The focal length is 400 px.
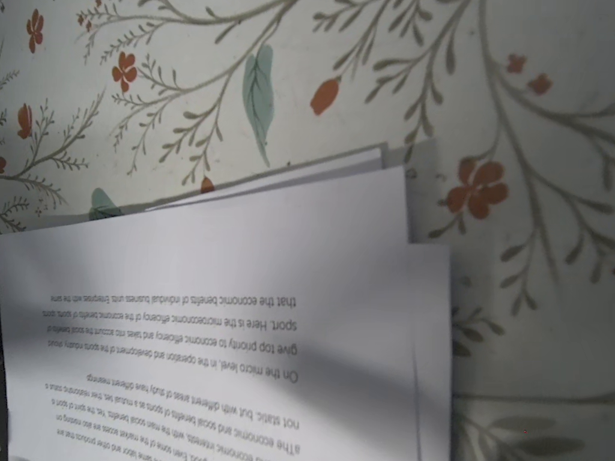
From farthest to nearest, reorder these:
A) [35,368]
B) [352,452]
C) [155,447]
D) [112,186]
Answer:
[35,368] → [112,186] → [155,447] → [352,452]

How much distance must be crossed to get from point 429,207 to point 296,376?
0.058m

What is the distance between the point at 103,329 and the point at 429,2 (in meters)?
0.161

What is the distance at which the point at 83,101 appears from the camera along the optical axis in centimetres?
17.9

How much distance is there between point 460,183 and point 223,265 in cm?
7.7

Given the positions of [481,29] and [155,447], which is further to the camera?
[155,447]

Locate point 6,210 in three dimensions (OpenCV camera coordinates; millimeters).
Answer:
(-159, -9, 217)

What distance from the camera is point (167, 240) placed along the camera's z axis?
0.146 metres

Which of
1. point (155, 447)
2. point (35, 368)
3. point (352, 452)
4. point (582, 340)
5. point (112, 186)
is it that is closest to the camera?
point (582, 340)

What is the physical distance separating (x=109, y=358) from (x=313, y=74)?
0.436 feet

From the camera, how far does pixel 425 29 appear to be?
102 mm

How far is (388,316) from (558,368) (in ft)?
0.125

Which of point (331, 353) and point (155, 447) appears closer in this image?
point (331, 353)

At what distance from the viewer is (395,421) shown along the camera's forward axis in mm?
98

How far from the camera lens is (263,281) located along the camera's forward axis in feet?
0.409

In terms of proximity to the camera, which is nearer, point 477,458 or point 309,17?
point 477,458

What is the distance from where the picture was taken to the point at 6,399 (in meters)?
0.218

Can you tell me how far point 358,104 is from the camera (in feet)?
0.363

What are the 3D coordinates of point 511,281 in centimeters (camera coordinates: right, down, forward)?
(4.5, 1.1, 8.9)

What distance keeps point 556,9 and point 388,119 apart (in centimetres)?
3.9

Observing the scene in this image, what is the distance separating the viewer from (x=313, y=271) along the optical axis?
4.55 inches

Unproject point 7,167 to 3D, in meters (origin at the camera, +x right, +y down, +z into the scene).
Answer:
(-0.157, -0.030, 0.217)

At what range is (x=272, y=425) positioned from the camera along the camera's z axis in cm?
11.8
